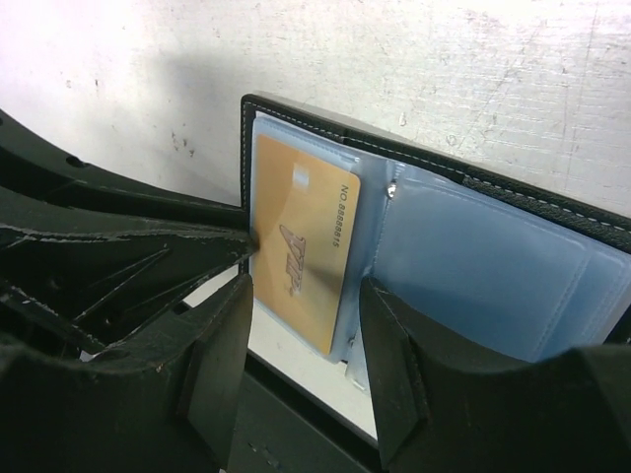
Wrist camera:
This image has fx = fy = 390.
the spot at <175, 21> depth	189 mm
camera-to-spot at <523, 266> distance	109 mm
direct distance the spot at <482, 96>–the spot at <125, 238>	135 mm
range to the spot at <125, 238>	152 mm
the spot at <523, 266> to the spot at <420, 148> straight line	47 mm
